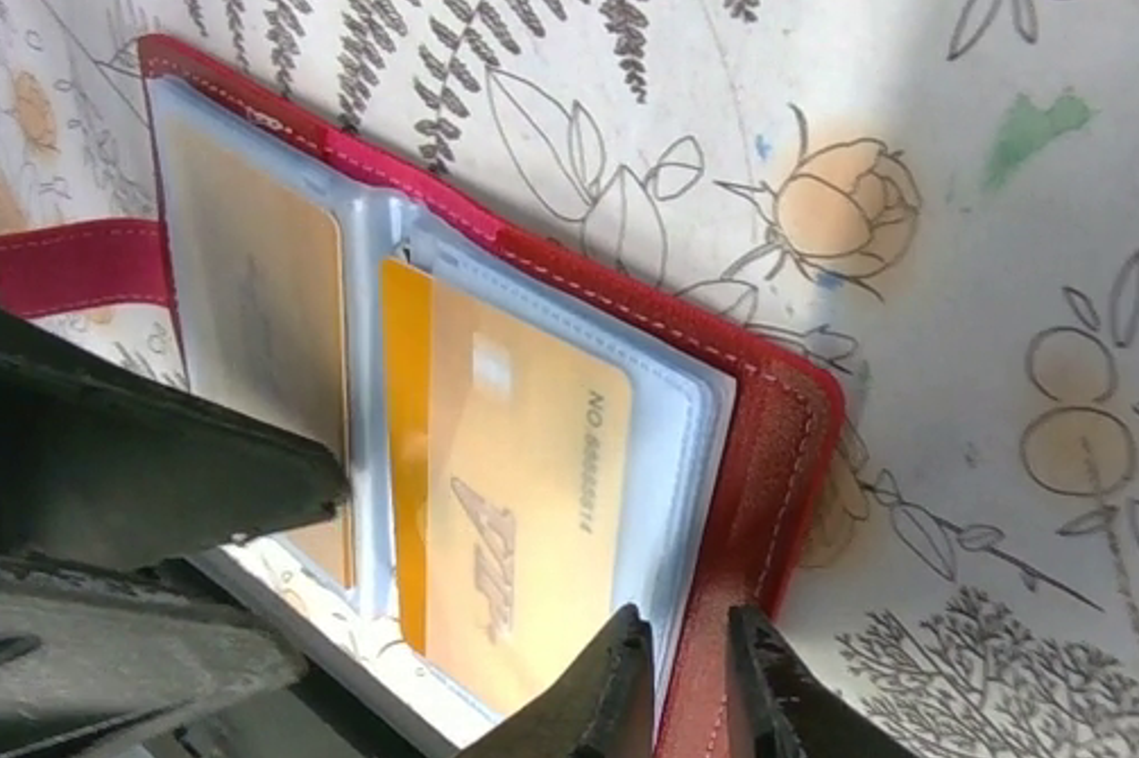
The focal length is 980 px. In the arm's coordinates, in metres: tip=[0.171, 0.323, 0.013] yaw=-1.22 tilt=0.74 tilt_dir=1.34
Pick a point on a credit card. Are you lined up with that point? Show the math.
Credit card: pixel (508, 519)
Going straight down, the gripper lands at: (703, 616)
Gap right in the picture ≈ -0.038 m
Gap up in the picture ≈ 0.007 m
Picture right, in the arm's axes = (cos(yaw), sin(yaw)) = (cos(-1.22), sin(-1.22)) = (0.344, -0.939)
Picture up, in the arm's axes = (-sin(yaw), cos(yaw)) = (0.939, 0.344)
Move = gap right × picture right + gap up × picture up = -0.038 × (0.344, -0.939) + 0.007 × (0.939, 0.344) = (-0.006, 0.038) m
Target = tip + move = (0.171, 0.323) + (-0.006, 0.038) = (0.165, 0.361) m
Distance to move = √((-0.006)² + 0.038²) = 0.038 m
Lined up (within 0.02 m)? 0.038 ≥ 0.02, so no
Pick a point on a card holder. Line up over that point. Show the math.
Card holder: pixel (773, 440)
Going straight down, the gripper lands at: (703, 616)
Gap right in the picture ≈ 0.010 m
Gap up in the picture ≈ 0.033 m
Picture right, in the arm's axes = (cos(yaw), sin(yaw)) = (cos(-1.22), sin(-1.22)) = (0.344, -0.939)
Picture up, in the arm's axes = (-sin(yaw), cos(yaw)) = (0.939, 0.344)
Move = gap right × picture right + gap up × picture up = 0.010 × (0.344, -0.939) + 0.033 × (0.939, 0.344) = (0.034, 0.002) m
Target = tip + move = (0.171, 0.323) + (0.034, 0.002) = (0.205, 0.325) m
Distance to move = √(0.034² + 0.002²) = 0.034 m
Lined up before the move (within 0.02 m)? 0.034 ≥ 0.02, so no
